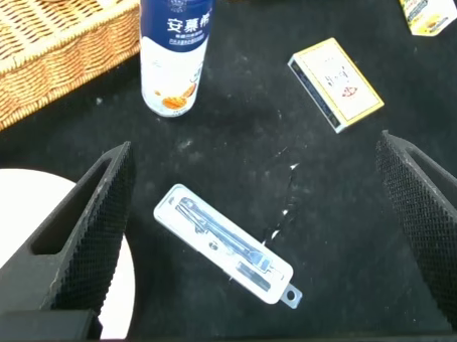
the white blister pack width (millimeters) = 34
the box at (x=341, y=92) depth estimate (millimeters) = 346
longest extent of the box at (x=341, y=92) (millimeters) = 98
